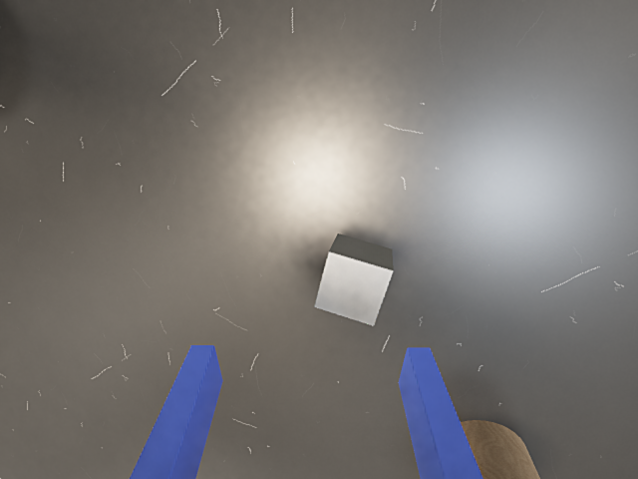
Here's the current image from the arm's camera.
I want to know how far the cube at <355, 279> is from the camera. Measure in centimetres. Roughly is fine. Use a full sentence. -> The camera sees the cube at <355, 279> at a depth of 15 centimeters.
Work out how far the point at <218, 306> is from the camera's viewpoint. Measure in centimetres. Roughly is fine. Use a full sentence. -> Seen from the camera, the point at <218, 306> lies at a depth of 21 centimeters.
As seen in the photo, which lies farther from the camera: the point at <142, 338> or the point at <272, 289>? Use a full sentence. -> Of the point at <142, 338> and the point at <272, 289>, the camera is farther from the point at <142, 338>.
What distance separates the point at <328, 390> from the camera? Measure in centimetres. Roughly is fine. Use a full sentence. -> From where the picture was taken, the point at <328, 390> is about 21 centimeters away.
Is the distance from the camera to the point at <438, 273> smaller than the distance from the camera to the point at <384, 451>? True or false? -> True
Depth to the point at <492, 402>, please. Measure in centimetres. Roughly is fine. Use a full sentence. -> Measured from the camera, the point at <492, 402> is 19 centimeters away.
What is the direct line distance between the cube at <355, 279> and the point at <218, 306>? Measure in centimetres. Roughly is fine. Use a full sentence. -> As the crow flies, the cube at <355, 279> to the point at <218, 306> is 10 centimeters.
